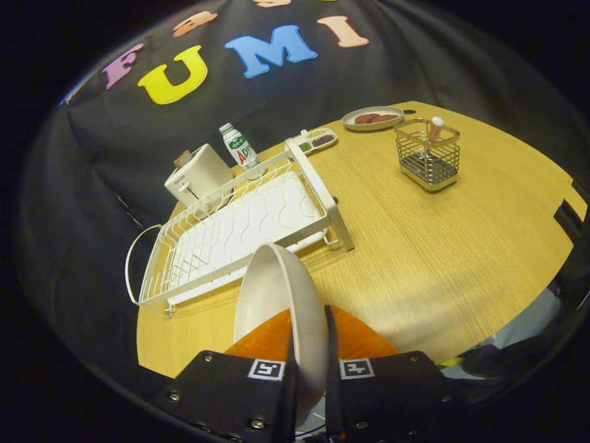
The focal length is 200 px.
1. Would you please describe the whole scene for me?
A gripper with orange fingertips is holding a pale dish over a light wooden table. On the table are a white dish rack, a white toaster, a bottle, a metal wire basket and a plate with some reddish-brown food. Behind the table is a dark curtain decorated with large colourful letters.
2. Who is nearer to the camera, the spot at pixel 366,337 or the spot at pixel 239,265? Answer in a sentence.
The spot at pixel 366,337 sits closer.
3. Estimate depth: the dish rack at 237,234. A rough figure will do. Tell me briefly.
Approximately 15 in.
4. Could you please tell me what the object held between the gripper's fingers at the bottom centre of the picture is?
It is a pale, light-coloured dish that looks like a bowl or deep plate.
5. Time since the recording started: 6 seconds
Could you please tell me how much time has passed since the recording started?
6 seconds.
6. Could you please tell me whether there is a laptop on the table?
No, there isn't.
